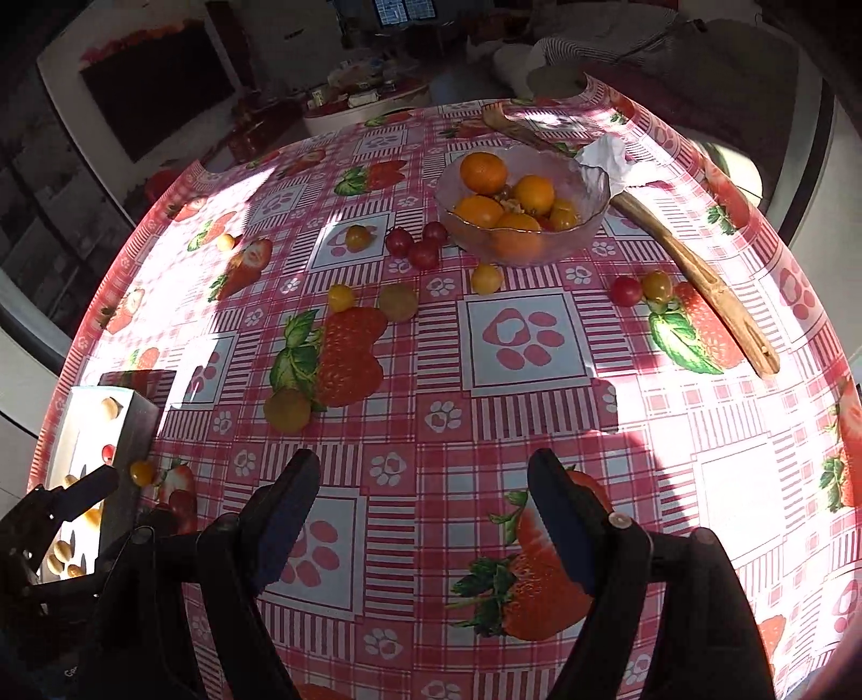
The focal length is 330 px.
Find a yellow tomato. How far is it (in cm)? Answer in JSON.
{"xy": [659, 285], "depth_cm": 16.7}
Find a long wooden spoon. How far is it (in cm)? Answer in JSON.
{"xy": [695, 274], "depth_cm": 17.3}
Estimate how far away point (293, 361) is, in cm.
21.3
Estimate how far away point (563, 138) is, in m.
0.31
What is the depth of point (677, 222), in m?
0.21
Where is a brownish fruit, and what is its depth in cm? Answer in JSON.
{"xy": [398, 301], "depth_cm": 20.1}
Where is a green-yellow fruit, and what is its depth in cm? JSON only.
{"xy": [287, 410], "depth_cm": 17.1}
